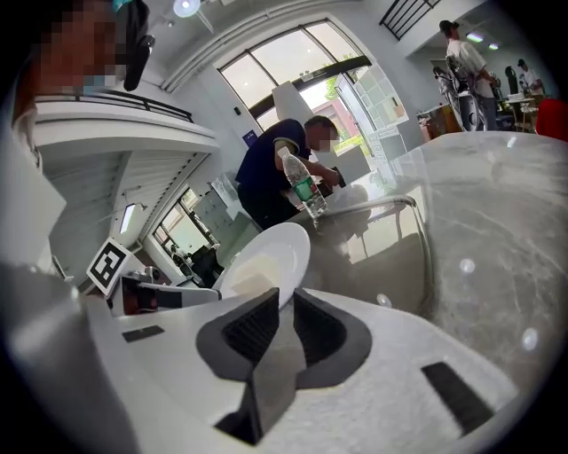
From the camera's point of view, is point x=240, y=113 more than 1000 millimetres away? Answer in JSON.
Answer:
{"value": true}
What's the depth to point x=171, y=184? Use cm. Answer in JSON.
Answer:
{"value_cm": 302.0}
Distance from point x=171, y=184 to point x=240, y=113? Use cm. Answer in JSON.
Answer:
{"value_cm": 265.7}
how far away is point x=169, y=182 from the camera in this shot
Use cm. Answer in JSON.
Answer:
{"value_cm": 289.7}
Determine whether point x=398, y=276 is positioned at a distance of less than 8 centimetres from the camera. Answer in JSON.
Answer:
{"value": false}
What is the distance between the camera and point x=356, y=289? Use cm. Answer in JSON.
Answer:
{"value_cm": 15.4}
